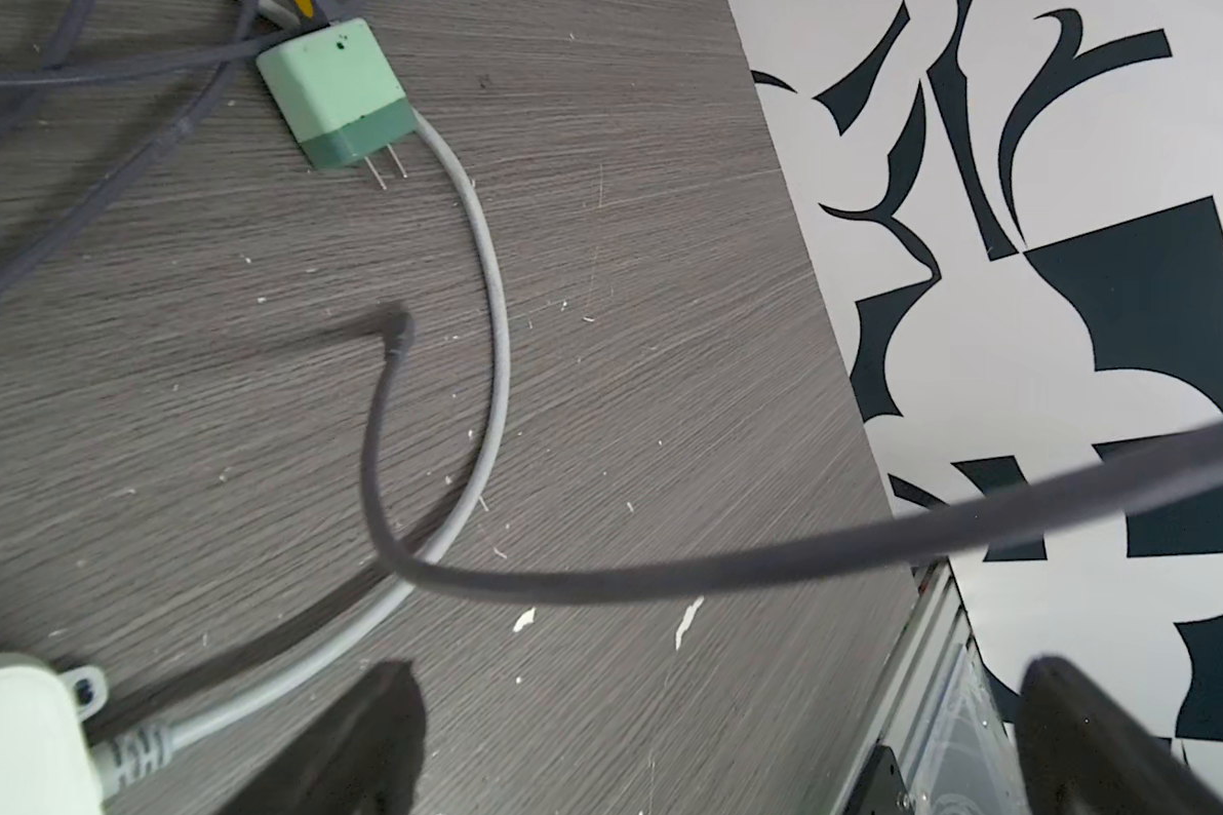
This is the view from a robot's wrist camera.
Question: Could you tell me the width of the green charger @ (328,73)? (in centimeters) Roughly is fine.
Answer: 4 centimeters

